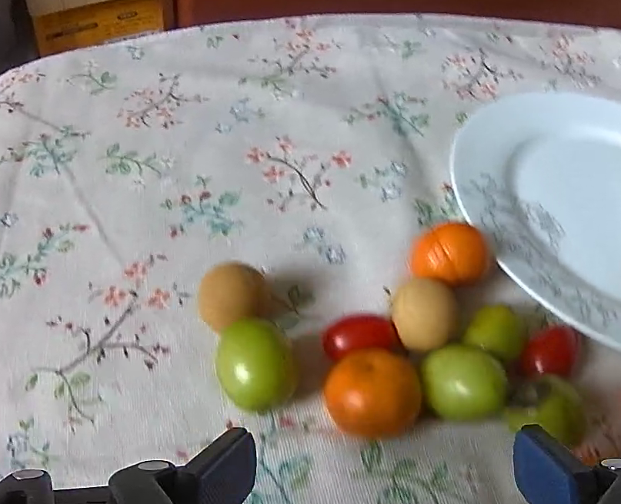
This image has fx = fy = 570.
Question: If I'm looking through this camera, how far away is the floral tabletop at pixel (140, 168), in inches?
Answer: 11.8 in

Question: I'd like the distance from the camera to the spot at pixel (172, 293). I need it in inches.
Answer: 9.6 in

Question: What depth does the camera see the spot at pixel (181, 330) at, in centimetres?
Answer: 23.1 cm

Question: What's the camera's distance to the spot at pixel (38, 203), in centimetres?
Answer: 28.0 cm

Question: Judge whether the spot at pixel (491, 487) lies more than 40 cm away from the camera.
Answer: No

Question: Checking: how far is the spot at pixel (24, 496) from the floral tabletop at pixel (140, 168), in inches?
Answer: 9.2 in

